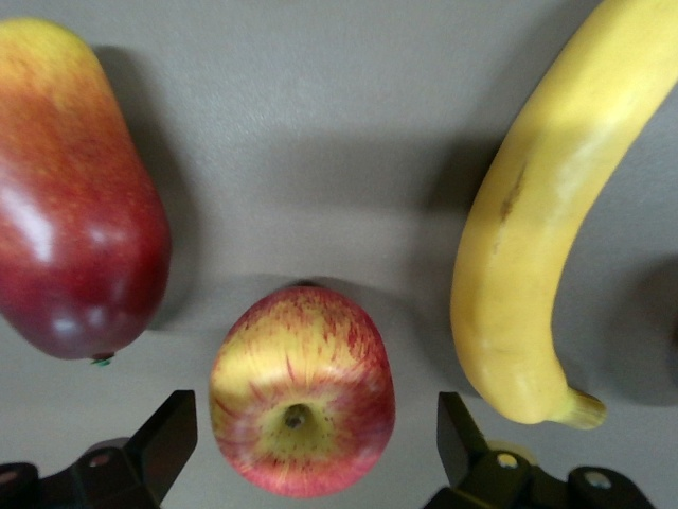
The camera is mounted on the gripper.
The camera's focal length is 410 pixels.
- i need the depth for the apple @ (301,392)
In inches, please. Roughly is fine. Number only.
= 5
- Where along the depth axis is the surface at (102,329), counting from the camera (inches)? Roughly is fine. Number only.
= 6
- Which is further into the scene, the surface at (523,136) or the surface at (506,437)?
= surface at (506,437)
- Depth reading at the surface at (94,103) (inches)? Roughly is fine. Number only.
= 5
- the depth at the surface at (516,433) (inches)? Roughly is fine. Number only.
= 8
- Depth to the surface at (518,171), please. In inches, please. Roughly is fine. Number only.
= 6
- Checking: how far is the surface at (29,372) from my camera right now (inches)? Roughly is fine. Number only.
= 8
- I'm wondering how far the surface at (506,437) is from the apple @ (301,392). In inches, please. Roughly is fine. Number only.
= 5
